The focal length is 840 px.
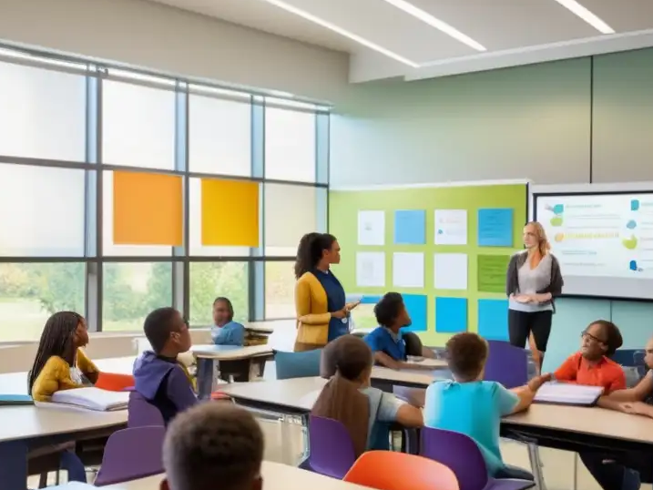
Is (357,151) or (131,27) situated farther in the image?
(357,151)

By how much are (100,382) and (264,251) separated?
5.14 metres

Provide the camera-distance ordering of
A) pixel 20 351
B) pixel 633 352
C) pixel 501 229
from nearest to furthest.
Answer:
pixel 633 352 → pixel 20 351 → pixel 501 229

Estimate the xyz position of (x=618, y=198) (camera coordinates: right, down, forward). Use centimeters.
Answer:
(265, -42, 782)

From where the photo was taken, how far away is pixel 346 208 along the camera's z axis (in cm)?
999

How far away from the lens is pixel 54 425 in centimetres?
340

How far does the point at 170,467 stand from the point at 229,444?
4.1 inches

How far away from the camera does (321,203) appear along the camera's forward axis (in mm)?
10279

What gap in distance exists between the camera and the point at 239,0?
27.0 feet

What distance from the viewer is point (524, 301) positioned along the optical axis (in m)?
6.80

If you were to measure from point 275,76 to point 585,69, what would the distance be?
3.27 m

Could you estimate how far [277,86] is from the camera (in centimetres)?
947

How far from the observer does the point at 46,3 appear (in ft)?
24.3

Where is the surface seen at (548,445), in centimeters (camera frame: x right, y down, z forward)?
(96, 87, 367)

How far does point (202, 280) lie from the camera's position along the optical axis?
354 inches

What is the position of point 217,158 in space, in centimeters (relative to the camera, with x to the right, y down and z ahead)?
(-119, -95, 919)

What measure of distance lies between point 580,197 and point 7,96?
17.4 feet

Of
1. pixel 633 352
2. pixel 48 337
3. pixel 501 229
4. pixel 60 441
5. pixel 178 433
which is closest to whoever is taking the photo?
pixel 178 433

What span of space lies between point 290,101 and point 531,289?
14.1ft

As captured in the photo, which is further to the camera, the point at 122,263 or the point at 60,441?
the point at 122,263

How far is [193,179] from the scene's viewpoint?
29.2 ft

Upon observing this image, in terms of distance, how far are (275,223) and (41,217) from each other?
2903mm

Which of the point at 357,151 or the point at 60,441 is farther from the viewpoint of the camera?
the point at 357,151
